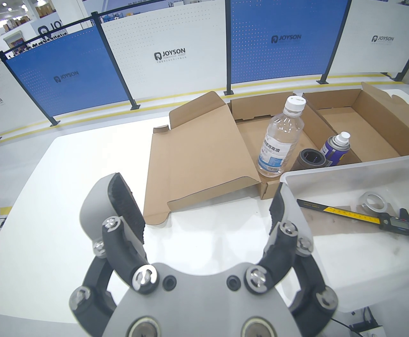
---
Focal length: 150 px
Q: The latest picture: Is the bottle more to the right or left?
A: Right.
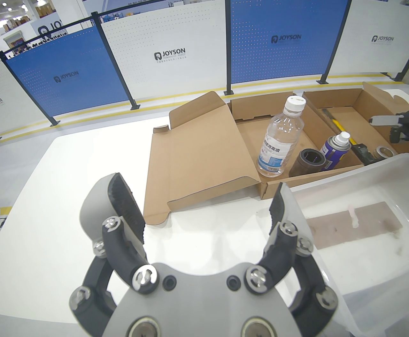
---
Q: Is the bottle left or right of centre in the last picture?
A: Right.
